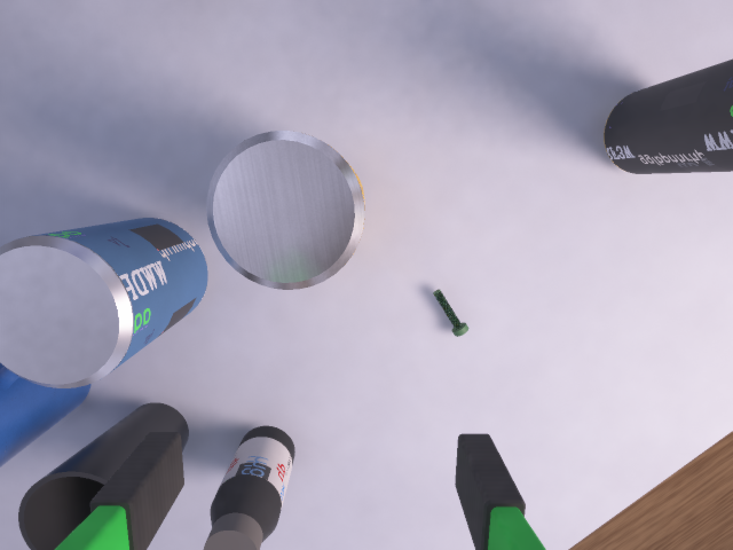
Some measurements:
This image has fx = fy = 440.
Q1. Range to the cup at (x=97, y=462)? No need to be exact. Don't use digits.
A1. Two hundred forty-seven millimetres.

Q2. need distance the can at (x=285, y=210) to the cup at (x=97, y=462)
No need to be exact. Don't use digits.
A2. One hundred eighty-eight millimetres.

Q3. Give me the range from the camera to the mug at (x=31, y=410). No need to be exact. Don't use digits.
A3. Two hundred sixty-six millimetres.

